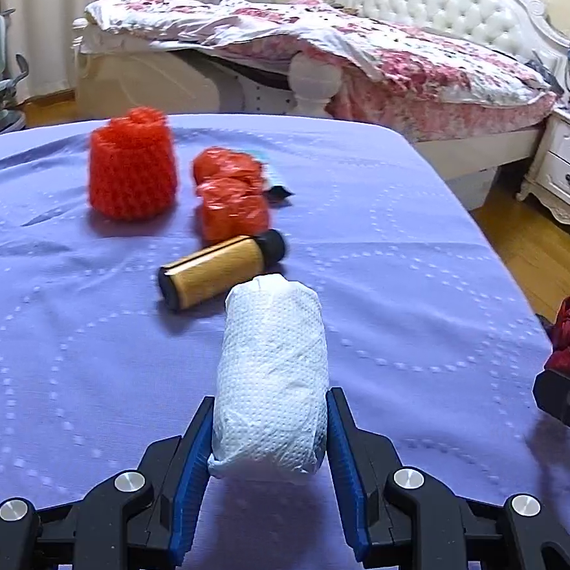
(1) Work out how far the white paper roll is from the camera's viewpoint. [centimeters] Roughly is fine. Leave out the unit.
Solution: 10
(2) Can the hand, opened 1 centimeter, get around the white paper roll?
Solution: no
